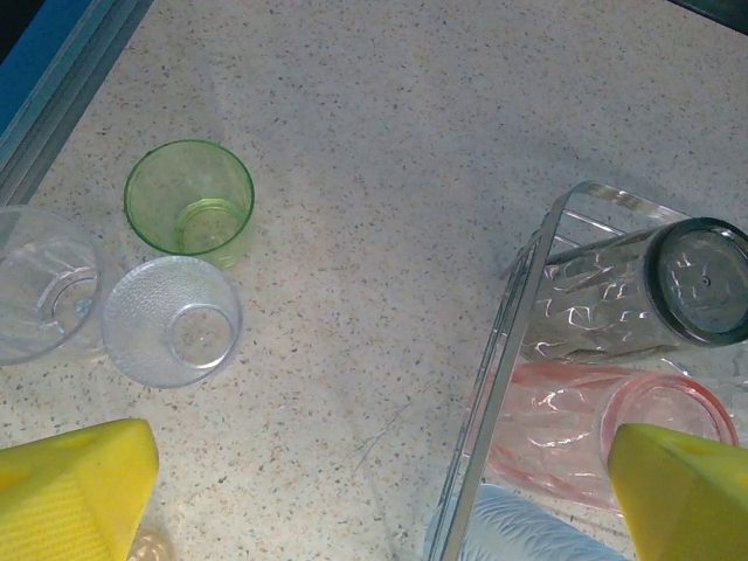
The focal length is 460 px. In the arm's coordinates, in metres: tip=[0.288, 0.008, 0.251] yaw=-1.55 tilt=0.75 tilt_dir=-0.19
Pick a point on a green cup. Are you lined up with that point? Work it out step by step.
Green cup: at (191, 196)
Where the gripper would land if lowered straight down: (316, 412)
Gap right in the image ≈ -0.098 m
Gap up in the image ≈ 0.152 m
Image right, in the arm's axes = (cos(yaw), sin(yaw)) = (cos(-1.55), sin(-1.55)) = (0.021, -1.000)
Image up, in the arm's axes = (-sin(yaw), cos(yaw)) = (1.000, 0.021)
Move = gap right × image right + gap up × image up = -0.098 × (0.021, -1.000) + 0.152 × (1.000, 0.021) = (0.150, 0.101) m
Goal = tip + move = (0.288, 0.008) + (0.150, 0.101) = (0.438, 0.109) m
Distance to move = √(0.150² + 0.101²) = 0.181 m
Lined up (within 0.02 m)? 0.181 ≥ 0.02, so no
